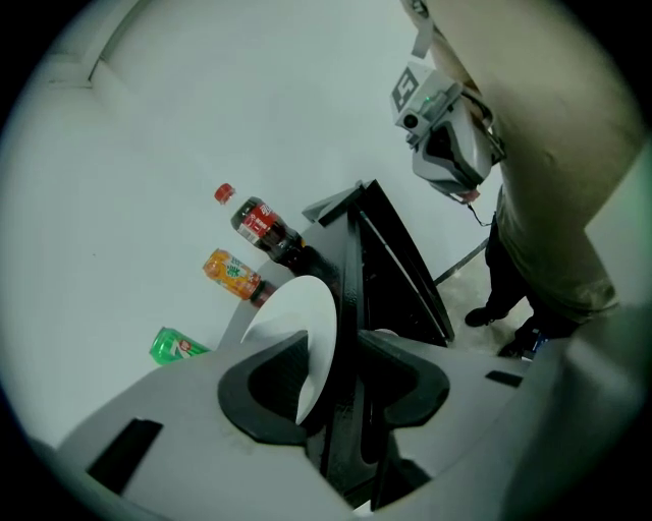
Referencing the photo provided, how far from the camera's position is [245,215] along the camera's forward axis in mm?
194

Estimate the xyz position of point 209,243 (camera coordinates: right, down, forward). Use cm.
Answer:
(-42.8, -5.6, 47.2)

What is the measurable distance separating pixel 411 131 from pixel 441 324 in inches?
29.87

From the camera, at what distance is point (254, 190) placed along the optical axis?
558 mm

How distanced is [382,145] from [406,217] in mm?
354

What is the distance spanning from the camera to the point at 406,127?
142 millimetres

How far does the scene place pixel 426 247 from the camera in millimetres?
802

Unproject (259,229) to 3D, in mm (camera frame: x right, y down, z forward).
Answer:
(-97, -42, 204)

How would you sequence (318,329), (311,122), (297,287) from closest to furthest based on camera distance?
(318,329) < (297,287) < (311,122)

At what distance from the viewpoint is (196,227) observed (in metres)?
0.456

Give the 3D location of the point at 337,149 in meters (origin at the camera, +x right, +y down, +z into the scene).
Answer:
(0.036, -0.425, 0.517)

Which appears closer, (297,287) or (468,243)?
(297,287)

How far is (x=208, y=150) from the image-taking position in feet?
1.440

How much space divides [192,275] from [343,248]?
1.530 feet

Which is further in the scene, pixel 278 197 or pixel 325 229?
pixel 278 197

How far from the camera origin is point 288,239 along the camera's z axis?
0.235 m

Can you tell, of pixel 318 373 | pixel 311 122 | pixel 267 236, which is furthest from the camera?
pixel 311 122

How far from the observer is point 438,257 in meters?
0.853

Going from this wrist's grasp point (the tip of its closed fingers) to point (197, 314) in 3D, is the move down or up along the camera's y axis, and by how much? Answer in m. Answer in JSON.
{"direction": "down", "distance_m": 0.094}

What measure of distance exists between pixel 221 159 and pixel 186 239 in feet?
1.116

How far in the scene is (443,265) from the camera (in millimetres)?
892

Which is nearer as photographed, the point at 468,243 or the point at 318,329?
the point at 318,329

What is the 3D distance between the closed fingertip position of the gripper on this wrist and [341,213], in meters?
0.191

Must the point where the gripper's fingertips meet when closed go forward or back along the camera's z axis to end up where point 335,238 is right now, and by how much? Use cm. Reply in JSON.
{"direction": "forward", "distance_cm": 9.2}

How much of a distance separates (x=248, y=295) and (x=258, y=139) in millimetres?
559

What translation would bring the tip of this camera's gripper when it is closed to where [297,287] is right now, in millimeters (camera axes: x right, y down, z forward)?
(-35, -28, 25)

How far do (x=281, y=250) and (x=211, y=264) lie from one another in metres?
0.156
